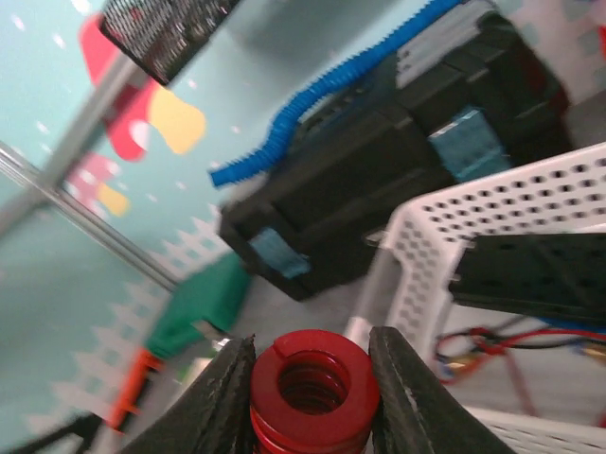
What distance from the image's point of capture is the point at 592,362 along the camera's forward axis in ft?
0.813

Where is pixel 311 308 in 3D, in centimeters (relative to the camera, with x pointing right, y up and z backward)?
(1.6, -11.8, -52.1)

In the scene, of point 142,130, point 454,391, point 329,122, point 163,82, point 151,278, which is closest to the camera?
point 454,391

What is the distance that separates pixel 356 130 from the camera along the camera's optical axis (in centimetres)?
36.8

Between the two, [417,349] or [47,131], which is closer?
[417,349]

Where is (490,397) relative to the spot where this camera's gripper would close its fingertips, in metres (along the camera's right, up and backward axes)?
(0.144, -0.098, -0.181)

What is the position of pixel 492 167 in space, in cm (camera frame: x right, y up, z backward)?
(17.8, 5.3, -33.7)

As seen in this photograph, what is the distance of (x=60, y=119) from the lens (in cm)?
68.5

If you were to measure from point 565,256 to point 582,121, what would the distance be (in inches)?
8.84

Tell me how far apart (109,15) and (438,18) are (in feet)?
1.137

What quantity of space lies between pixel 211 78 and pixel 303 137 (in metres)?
0.214

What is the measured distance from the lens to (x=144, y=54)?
1.176ft

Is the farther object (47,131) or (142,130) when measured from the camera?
(47,131)

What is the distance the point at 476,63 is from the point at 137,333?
802 millimetres

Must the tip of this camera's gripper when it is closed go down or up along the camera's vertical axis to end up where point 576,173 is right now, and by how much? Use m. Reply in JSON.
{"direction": "up", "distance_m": 0.074}

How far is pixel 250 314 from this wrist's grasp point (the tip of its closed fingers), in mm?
562

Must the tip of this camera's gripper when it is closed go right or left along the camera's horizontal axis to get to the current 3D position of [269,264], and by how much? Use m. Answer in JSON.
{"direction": "left", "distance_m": 0.041}

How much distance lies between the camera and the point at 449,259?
399 millimetres

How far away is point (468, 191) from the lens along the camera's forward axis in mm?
342

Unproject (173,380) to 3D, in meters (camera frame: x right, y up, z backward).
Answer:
(-0.230, -0.283, -0.665)

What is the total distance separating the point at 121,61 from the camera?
0.561 meters

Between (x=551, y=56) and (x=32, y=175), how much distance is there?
0.929 m

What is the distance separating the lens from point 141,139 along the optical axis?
66.5cm

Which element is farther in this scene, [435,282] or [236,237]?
[236,237]

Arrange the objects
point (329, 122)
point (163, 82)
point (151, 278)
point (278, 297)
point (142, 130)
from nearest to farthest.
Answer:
point (163, 82) < point (329, 122) < point (278, 297) < point (142, 130) < point (151, 278)

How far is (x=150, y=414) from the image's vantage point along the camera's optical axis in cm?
63.8

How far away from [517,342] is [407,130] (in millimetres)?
200
